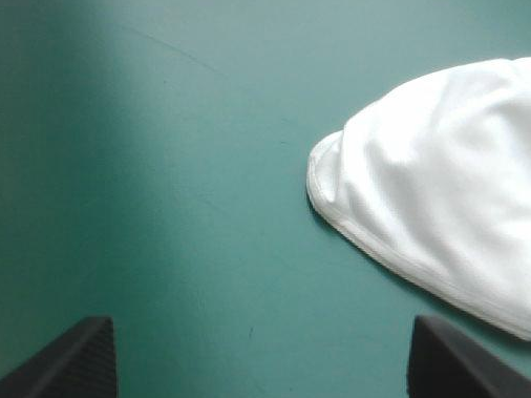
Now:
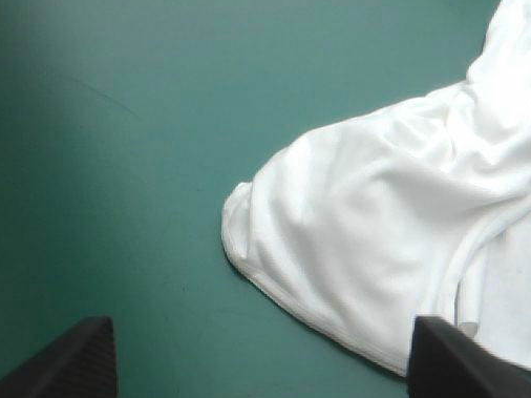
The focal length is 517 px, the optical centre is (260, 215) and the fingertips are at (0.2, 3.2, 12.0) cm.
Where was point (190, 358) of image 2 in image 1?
[264, 300]
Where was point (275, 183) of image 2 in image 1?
[370, 126]
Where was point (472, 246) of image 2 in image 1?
out of view
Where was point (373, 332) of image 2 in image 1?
[486, 282]
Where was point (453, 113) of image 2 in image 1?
out of view
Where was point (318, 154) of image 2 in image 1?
[421, 95]
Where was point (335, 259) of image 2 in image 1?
[439, 200]
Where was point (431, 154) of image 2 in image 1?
out of view
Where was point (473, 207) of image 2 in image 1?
out of view
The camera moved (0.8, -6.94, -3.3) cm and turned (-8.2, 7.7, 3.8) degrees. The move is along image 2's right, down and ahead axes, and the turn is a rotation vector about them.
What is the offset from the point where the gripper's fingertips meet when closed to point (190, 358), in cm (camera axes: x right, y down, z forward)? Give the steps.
Same point in image 1: (264, 300)
Lens distortion: small
Without the rotation = (264, 300) rotated by (8.2, -7.7, -3.8) degrees = (198, 227)
Shift in y = 227 - 358 = -131 px
Pixels from centre = 227 - 215 = 12 px
Depth = (focal length * move down - pixels from centre * move ahead) / shift = (517 * (-6.94) - 12 * (-3.3)) / (-131) = (-3587.98 - (-39.6)) / (-131) = -3548.38 / (-131) = 27.1 cm
Right of the camera = (x - centre x) * depth / focal length = (190 - 260) * 27.1 / 517 = -3.7 cm
Down from the camera = (y - centre y) * depth / focal length = (358 - 215) * 27.1 / 517 = 7.5 cm
Offset = (right, down, depth) - fingertips = (-3.7, 7.5, 27.1) - (0.2, 3.2, 12.0) = (-3.9, 4.3, 15.1) cm
Between the fingers? no
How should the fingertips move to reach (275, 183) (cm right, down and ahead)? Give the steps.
Same point in image 1: (370, 126)
Lens distortion: small
Without the rotation = (370, 126) rotated by (8.2, -7.7, -3.8) degrees = (293, 45)
Shift in y = 45 - 183 = -138 px
Pixels from centre = 45 - 215 = -170 px
Depth = (focal length * move down - pixels from centre * move ahead) / shift = (517 * (-6.94) - (-170) * (-3.3)) / (-138) = (-3587.98 - 561) / (-138) = -4148.98 / (-138) = 30.1 cm
Right of the camera = (x - centre x) * depth / focal length = (275 - 260) * 30.1 / 517 = 0.9 cm
Down from the camera = (y - centre y) * depth / focal length = (183 - 215) * 30.1 / 517 = -1.9 cm
Offset = (right, down, depth) - fingertips = (0.9, -1.9, 30.1) - (0.2, 3.2, 12.0) = (0.7, -5.1, 18.1) cm
Between the fingers? no
